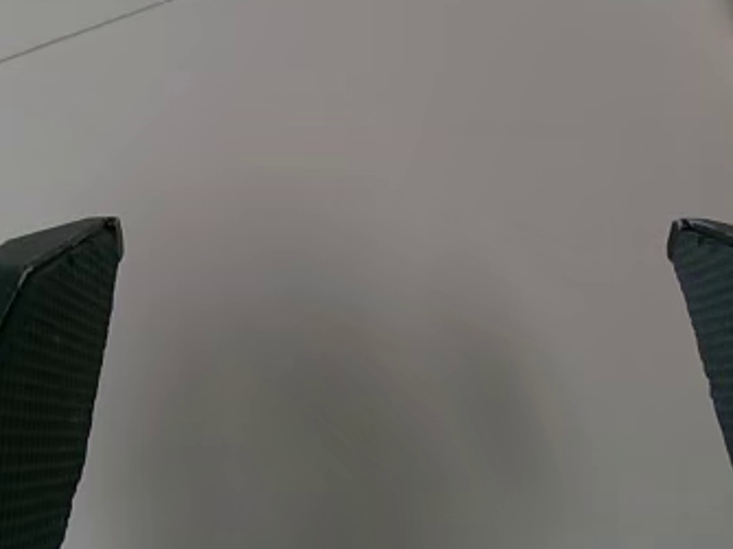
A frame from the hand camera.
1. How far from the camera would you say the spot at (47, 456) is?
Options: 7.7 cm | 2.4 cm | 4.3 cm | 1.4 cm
7.7 cm
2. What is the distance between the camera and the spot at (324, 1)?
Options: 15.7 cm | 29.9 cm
29.9 cm
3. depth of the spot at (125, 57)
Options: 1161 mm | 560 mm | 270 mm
270 mm
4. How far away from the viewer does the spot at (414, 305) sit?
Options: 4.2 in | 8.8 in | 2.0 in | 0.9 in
8.8 in
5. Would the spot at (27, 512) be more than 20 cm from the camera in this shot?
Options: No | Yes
No
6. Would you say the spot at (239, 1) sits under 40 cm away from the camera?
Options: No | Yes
Yes
